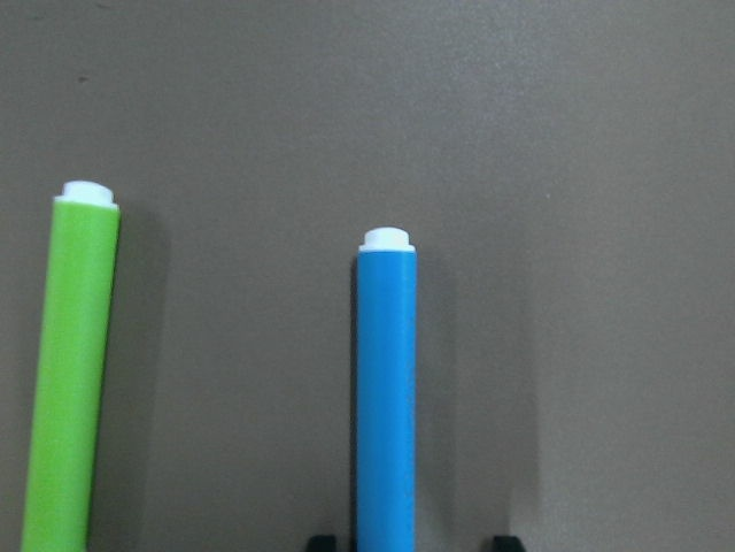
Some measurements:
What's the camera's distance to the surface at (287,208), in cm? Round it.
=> 15 cm
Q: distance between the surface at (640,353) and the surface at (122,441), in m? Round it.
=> 0.15 m
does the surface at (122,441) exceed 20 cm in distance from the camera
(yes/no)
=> No
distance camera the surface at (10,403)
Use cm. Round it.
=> 14 cm
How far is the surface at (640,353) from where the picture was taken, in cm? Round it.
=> 15 cm
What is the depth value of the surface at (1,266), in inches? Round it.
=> 6 in
